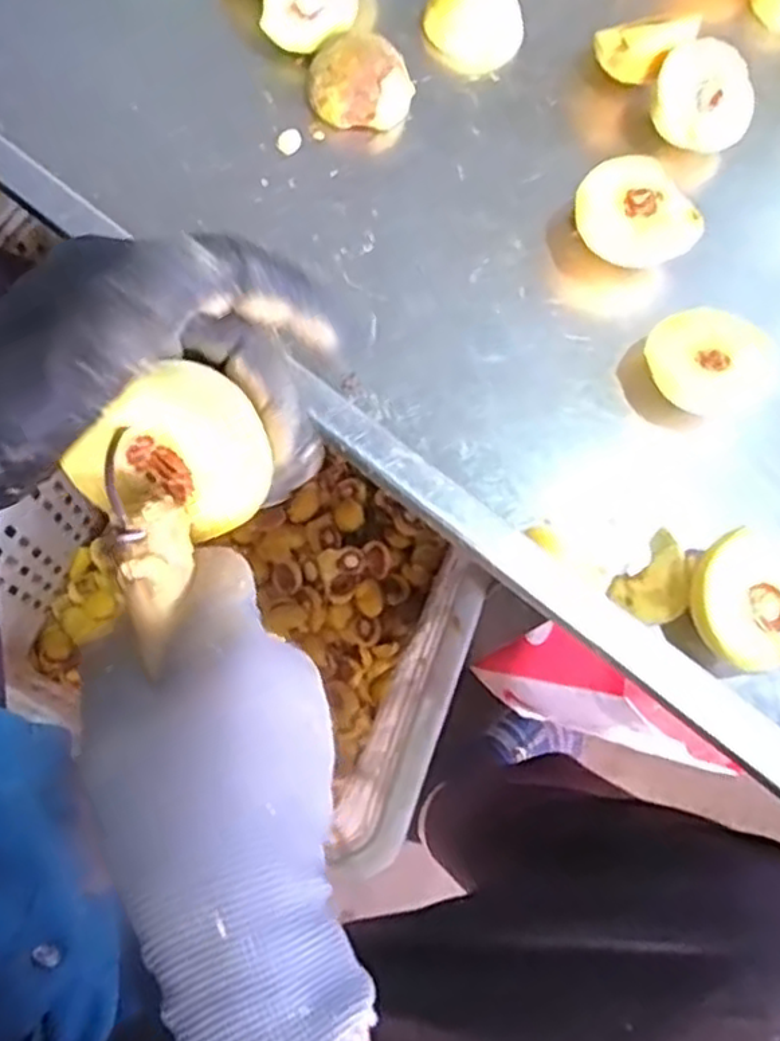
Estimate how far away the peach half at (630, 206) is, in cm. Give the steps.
Endpoints: (572, 217), (702, 217)
Actual span ≈ 8.0 cm
Span in the image = 702 − 572 = 130 px
Focal length ≈ 820 px
Depth = focal length × actual span / span in the image = 820 × 8.0 / 130 = 50.5 cm
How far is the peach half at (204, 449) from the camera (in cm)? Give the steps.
Endpoints: (102, 511), (232, 381)
Actual span ≈ 6.1 cm
Span in the image = √((232 − 102)² + (511 − 381)²) = 184 px
Depth = focal length × actual span / span in the image = 820 × 6.1 / 184 = 27.2 cm
